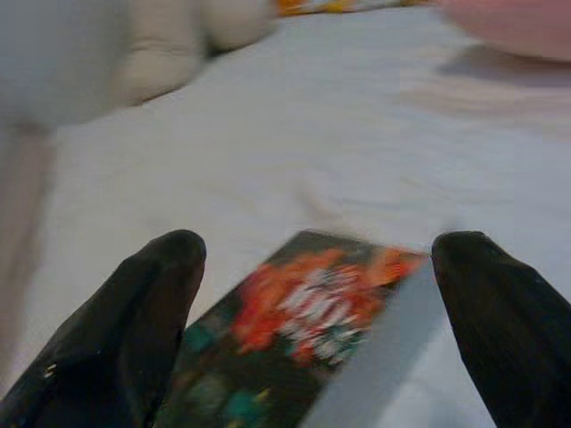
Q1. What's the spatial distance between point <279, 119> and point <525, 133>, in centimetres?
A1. Approximately 32.8 cm.

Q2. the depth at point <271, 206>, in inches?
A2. 14.9 in or so.

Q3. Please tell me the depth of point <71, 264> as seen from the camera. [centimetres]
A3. Point <71, 264> sits about 44.6 cm away.

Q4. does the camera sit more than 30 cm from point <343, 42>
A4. Yes.

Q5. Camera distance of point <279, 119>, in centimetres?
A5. I'd say 55.2 cm.

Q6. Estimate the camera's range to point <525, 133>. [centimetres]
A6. It's 32.8 cm away.

